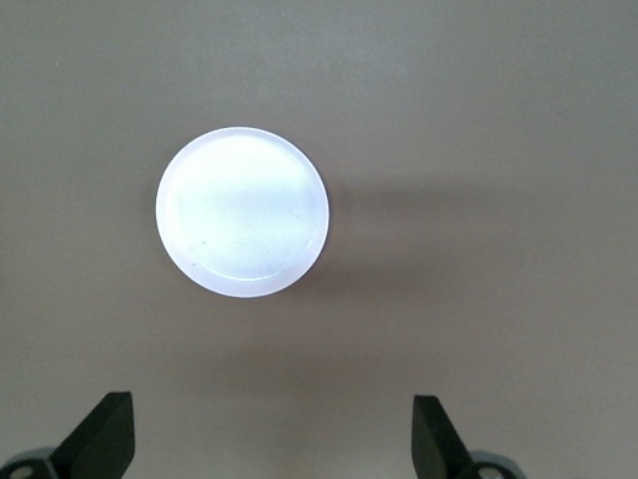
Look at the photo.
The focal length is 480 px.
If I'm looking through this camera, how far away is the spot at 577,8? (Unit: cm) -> 47.2 centimeters
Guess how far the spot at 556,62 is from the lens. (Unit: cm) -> 48.5 centimeters
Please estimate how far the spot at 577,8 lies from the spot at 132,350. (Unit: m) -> 0.612 meters
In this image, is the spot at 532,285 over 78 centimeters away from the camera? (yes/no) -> No
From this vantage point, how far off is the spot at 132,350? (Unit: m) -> 0.568 meters
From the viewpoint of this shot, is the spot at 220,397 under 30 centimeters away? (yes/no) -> No
